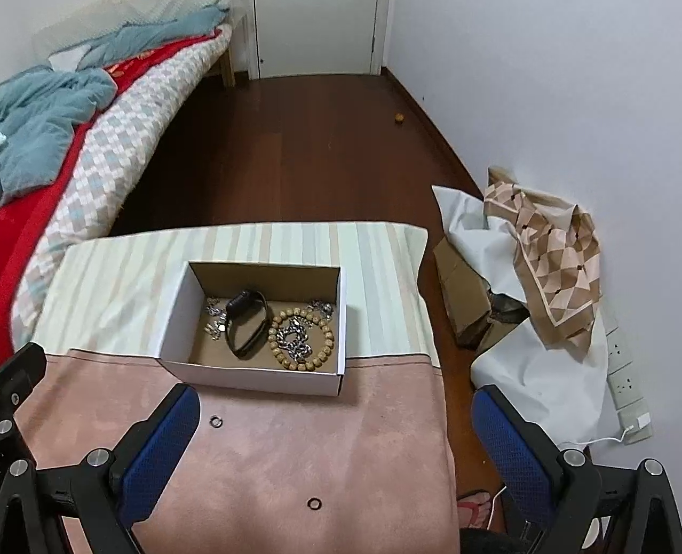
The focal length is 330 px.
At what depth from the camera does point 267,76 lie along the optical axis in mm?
1978

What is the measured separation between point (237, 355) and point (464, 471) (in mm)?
632

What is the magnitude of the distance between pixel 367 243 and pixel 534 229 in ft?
1.864

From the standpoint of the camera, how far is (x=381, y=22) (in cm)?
172.5

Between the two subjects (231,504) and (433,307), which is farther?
(433,307)

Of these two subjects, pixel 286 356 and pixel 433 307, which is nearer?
pixel 286 356

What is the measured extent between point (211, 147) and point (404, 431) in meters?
1.481

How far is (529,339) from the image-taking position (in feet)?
2.151

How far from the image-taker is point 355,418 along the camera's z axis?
1.046ft

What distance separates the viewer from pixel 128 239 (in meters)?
0.451

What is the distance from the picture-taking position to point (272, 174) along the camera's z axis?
1.261 m

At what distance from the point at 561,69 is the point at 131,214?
152.3 centimetres

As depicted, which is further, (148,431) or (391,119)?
(391,119)

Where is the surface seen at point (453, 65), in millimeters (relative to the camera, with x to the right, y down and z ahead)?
(481, -911, 1136)

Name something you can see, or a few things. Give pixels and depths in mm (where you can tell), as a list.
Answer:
- open white cardboard box (177, 326): 315 mm
- dark ring (216, 422)
- black band (247, 331)
- wooden bead bracelet (324, 352)
- silver chain (298, 344)
- wall socket strip (626, 384)

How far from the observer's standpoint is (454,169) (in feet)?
4.358

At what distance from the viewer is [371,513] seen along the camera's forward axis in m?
0.259

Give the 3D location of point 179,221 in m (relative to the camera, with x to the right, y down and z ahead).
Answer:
(-0.586, -0.210, 1.087)
